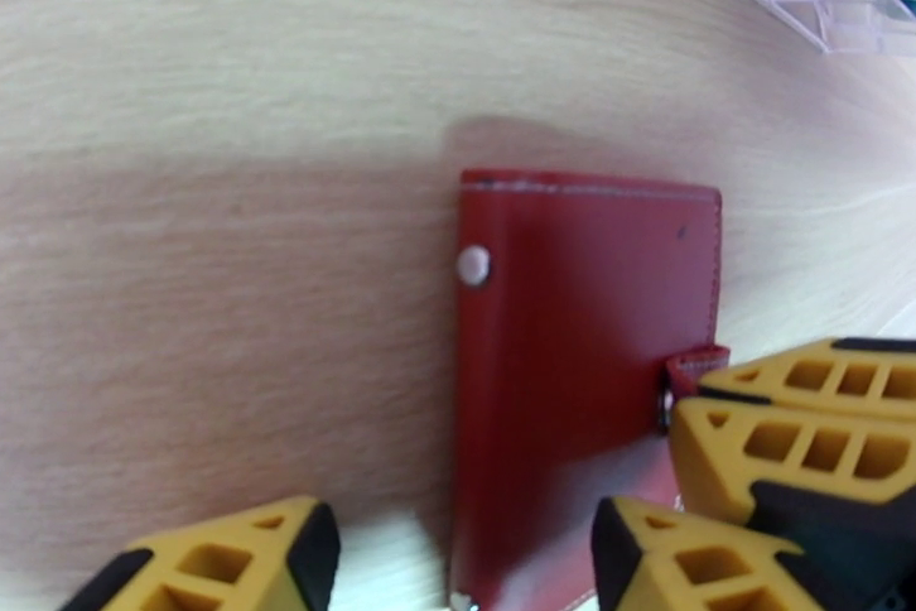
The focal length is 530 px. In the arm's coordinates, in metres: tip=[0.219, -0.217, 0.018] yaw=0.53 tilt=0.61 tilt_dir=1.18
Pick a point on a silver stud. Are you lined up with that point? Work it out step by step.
Silver stud: pixel (473, 264)
Spot straight below the gripper: (457, 511)
Error right in the image ~ 0.003 m
Error up in the image ~ 0.047 m
Image right, in the arm's axes = (cos(yaw), sin(yaw)) = (cos(0.53), sin(0.53)) = (0.863, 0.506)
Image up, in the arm's axes = (-sin(yaw), cos(yaw)) = (-0.506, 0.863)
Move = error right * image right + error up * image up = 0.003 * (0.863, 0.506) + 0.047 * (-0.506, 0.863) = (-0.021, 0.042) m
New position = tip + move = (0.219, -0.217) + (-0.021, 0.042) = (0.198, -0.175) m
Distance to move = sqrt((-0.021)**2 + 0.042**2) = 0.047 m
Lined up (within 0.02 m)? 0.047 >= 0.02, so no
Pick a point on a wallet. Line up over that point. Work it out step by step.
Wallet: pixel (577, 347)
Spot straight below the gripper: (457, 511)
Error right in the image ~ 0.024 m
Error up in the image ~ 0.030 m
Image right, in the arm's axes = (cos(yaw), sin(yaw)) = (cos(0.53), sin(0.53)) = (0.863, 0.506)
Image up, in the arm's axes = (-sin(yaw), cos(yaw)) = (-0.506, 0.863)
Move = error right * image right + error up * image up = 0.024 * (0.863, 0.506) + 0.030 * (-0.506, 0.863) = (0.006, 0.038) m
New position = tip + move = (0.219, -0.217) + (0.006, 0.038) = (0.225, -0.179) m
Distance to move = sqrt(0.006**2 + 0.038**2) = 0.038 m
Lined up before the move (within 0.02 m)? 0.038 >= 0.02, so no
